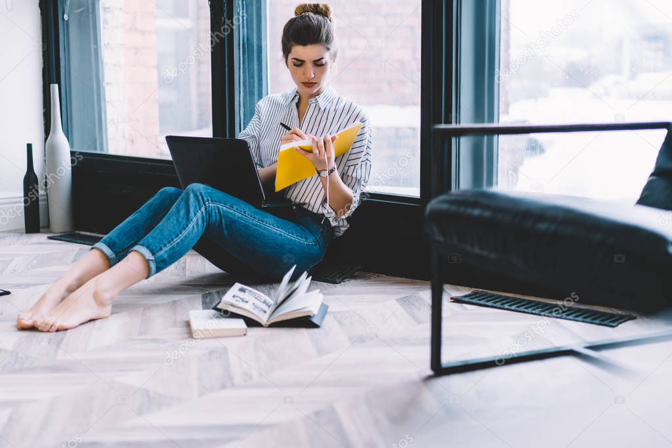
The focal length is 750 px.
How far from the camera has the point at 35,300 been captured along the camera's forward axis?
246 cm

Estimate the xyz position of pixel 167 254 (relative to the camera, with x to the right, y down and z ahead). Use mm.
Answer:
(-497, 91, 2211)

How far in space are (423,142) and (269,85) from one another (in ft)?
2.80

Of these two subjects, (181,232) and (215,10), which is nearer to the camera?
(181,232)

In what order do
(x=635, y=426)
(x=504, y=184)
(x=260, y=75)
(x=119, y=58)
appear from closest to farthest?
(x=635, y=426) < (x=504, y=184) < (x=260, y=75) < (x=119, y=58)

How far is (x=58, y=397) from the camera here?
1.65m

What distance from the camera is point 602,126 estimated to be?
1.75 metres

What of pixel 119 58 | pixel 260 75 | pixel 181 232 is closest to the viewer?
pixel 181 232

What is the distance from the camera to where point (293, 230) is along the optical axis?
2.55 meters

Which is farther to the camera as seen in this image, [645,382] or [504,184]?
[504,184]

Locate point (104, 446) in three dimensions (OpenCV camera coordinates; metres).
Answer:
(-0.44, 0.42, 1.41)

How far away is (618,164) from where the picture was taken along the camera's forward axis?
237 centimetres

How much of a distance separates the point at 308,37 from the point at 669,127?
1.17 m

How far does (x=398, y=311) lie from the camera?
236cm

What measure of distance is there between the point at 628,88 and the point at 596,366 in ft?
3.18

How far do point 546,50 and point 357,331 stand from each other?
1.12 metres

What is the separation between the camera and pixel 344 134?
230 centimetres

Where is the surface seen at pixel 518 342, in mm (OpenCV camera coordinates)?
(492, 319, 2023)

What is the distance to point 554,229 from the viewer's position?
135 centimetres

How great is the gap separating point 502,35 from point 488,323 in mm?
1018

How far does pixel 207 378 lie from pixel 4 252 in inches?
76.2

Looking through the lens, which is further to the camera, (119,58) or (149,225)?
(119,58)

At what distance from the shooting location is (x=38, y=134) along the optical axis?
403 centimetres
